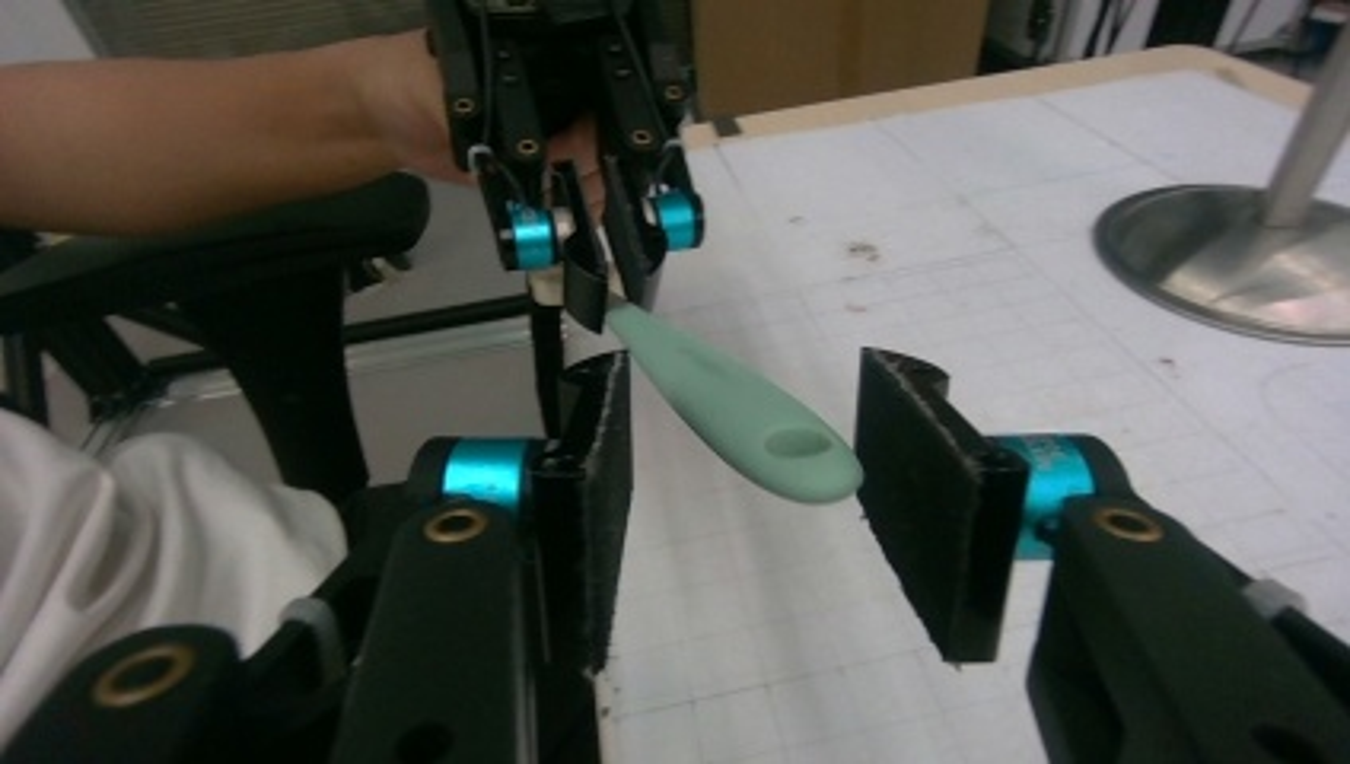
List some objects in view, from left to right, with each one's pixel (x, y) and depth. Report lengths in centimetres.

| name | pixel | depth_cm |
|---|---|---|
| black chair | [265, 291] | 41.3 |
| round metal stand | [1275, 262] | 32.8 |

